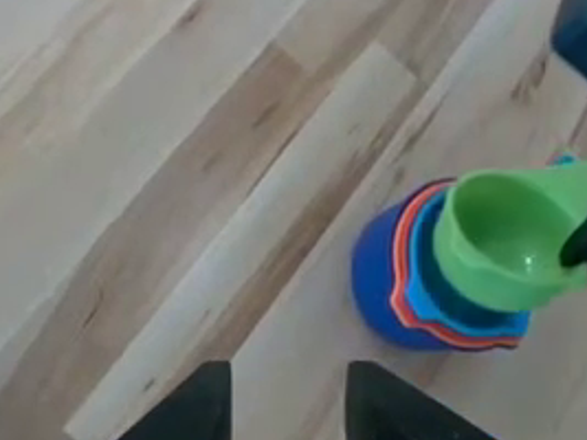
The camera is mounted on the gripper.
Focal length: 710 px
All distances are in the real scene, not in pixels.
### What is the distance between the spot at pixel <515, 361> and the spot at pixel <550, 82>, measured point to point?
18.4 centimeters.

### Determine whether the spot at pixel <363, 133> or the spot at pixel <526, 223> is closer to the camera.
The spot at pixel <526, 223>.

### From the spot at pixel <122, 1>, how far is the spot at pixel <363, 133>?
15.0 centimeters.

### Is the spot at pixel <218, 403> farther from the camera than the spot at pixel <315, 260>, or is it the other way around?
The spot at pixel <315, 260>.

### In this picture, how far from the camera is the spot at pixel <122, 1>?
37.3 centimeters.

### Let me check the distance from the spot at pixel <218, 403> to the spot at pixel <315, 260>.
29.6 centimeters.

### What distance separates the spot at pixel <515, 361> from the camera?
41.7 centimeters.

